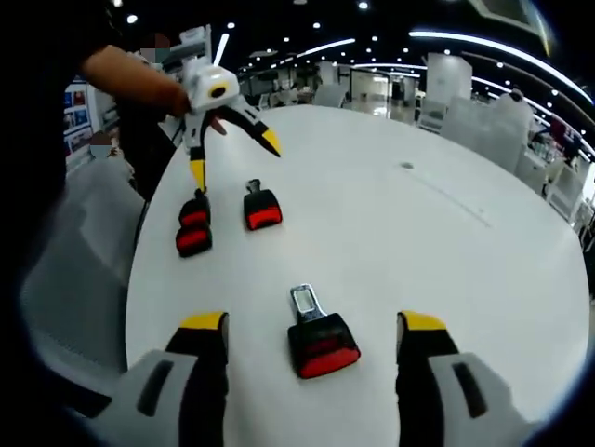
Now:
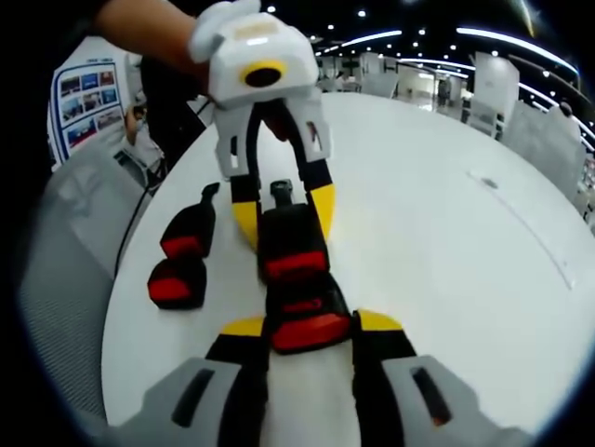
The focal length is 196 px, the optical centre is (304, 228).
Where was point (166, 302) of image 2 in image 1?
[189, 247]
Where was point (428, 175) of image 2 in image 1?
[353, 165]
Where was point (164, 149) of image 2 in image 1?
[137, 168]
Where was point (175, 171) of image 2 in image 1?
[162, 183]
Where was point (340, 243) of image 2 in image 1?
[289, 207]
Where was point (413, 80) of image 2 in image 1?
[367, 84]
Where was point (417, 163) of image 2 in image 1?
[347, 158]
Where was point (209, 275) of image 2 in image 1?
[213, 233]
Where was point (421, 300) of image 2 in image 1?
[338, 227]
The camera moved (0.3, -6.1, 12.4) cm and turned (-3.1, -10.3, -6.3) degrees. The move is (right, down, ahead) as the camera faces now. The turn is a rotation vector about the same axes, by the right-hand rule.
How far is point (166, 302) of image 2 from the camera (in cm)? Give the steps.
Same point in image 1: (189, 247)
Lens distortion: too large to triangulate
Depth ~ 12.2 cm
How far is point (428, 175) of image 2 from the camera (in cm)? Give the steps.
Same point in image 1: (353, 165)
Lens distortion: too large to triangulate
Depth ~ 25.1 cm
